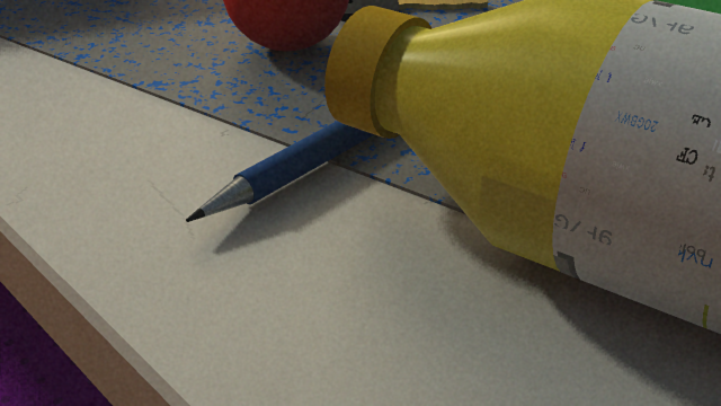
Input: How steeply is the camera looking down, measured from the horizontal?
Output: About 35 degrees.
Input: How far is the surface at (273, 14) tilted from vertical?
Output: About 3 degrees.
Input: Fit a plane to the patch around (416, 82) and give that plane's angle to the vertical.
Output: About 26 degrees.
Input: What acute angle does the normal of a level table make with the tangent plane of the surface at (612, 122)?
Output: About 39 degrees.
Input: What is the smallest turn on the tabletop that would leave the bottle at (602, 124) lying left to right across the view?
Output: About 35 degrees.
